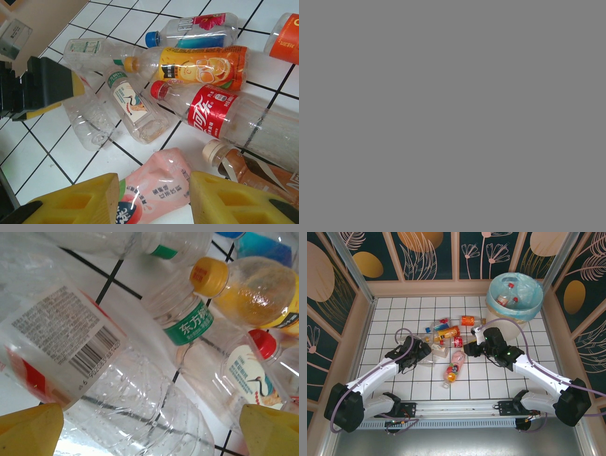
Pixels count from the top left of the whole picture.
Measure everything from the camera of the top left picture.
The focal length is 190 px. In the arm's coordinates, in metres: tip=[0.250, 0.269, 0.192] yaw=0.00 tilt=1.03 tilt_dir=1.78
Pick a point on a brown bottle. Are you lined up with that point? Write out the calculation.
Brown bottle: at (252, 172)
Going straight down, the gripper lands at: (201, 205)
Gap right in the picture ≈ 0.064 m
Gap up in the picture ≈ 0.025 m
Picture right, in the arm's axes = (cos(yaw), sin(yaw)) = (cos(0.00), sin(0.00)) = (1.000, 0.000)
Picture up, in the arm's axes = (-sin(yaw), cos(yaw)) = (0.000, 1.000)
Move = gap right · picture right + gap up · picture up = 0.064 · (1.000, 0.000) + 0.025 · (0.000, 1.000) = (0.064, 0.025) m
Goal = tip + move = (0.250, 0.269) + (0.064, 0.025) = (0.314, 0.294) m
Distance to move = √(0.064² + 0.025²) = 0.069 m
Lined up (within 0.02 m)? 0.069 ≥ 0.02, so no
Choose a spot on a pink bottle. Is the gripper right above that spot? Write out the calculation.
Pink bottle: at (158, 168)
Going straight down, the gripper lands at: (201, 205)
Gap right in the picture ≈ -0.036 m
Gap up in the picture ≈ 0.038 m
Picture right, in the arm's axes = (cos(yaw), sin(yaw)) = (cos(0.00), sin(0.00)) = (1.000, 0.000)
Picture up, in the arm's axes = (-sin(yaw), cos(yaw)) = (0.000, 1.000)
Move = gap right · picture right + gap up · picture up = -0.036 · (1.000, 0.000) + 0.038 · (0.000, 1.000) = (-0.036, 0.038) m
Goal = tip + move = (0.250, 0.269) + (-0.036, 0.038) = (0.214, 0.307) m
Distance to move = √((-0.036)² + 0.038²) = 0.052 m
Lined up (within 0.02 m)? 0.052 ≥ 0.02, so no
